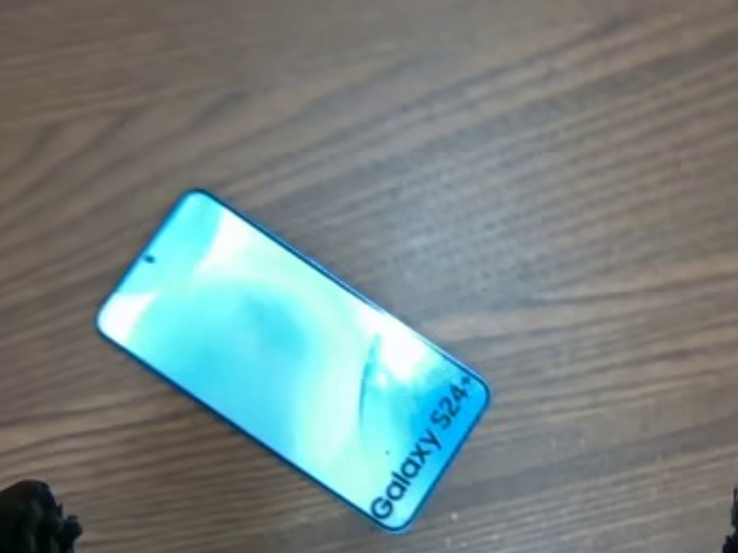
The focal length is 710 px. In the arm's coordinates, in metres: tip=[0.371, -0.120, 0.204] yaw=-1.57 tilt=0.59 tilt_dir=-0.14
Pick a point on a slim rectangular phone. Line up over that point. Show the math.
Slim rectangular phone: at (240, 321)
Spot straight below the gripper: (355, 406)
Error right in the picture ≈ -0.048 m
Error up in the picture ≈ 0.035 m
Picture right, in the arm's axes = (cos(yaw), sin(yaw)) = (cos(-1.57), sin(-1.57)) = (0.001, -1.000)
Picture up, in the arm's axes = (-sin(yaw), cos(yaw)) = (1.000, 0.001)
Move = error right × picture right + error up × picture up = -0.048 × (0.001, -1.000) + 0.035 × (1.000, 0.001) = (0.035, 0.048) m
Target = tip + move = (0.371, -0.120) + (0.035, 0.048) = (0.406, -0.072) m
Distance to move = √(0.035² + 0.048²) = 0.059 m
Lined up already (within 0.02 m)? 0.059 ≥ 0.02, so no
